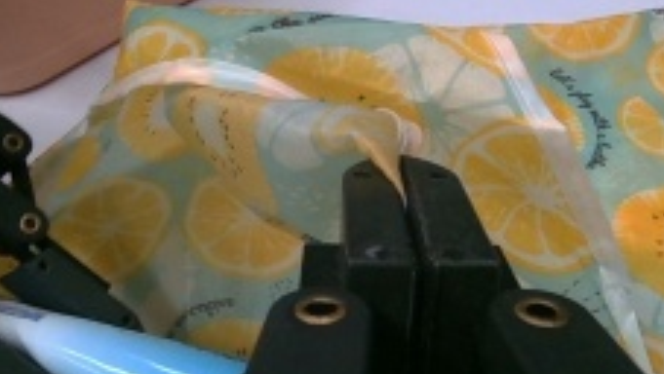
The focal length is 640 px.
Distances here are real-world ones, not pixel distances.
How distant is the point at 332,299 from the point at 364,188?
0.029m

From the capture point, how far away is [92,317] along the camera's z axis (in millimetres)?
172

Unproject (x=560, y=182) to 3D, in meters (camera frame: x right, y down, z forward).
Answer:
(0.082, -0.002, 0.230)

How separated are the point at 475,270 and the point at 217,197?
17.3cm

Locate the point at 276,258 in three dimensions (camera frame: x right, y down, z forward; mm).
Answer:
(-19, 25, 221)

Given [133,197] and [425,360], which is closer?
[425,360]

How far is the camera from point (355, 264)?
0.077m

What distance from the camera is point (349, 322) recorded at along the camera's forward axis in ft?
0.225

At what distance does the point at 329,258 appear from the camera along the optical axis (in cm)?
9.2

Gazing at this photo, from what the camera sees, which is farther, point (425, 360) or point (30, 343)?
point (30, 343)

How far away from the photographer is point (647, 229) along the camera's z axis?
0.217 meters

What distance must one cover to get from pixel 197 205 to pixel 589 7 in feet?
0.674

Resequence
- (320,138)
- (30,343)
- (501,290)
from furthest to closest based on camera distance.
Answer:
(30,343), (320,138), (501,290)

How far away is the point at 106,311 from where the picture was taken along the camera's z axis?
0.570 ft

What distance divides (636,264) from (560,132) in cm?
5.8

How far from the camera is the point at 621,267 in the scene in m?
0.208

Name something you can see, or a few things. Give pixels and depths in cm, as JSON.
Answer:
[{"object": "tube", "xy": [97, 360], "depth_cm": 15.4}]

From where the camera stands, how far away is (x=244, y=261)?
22.2 centimetres
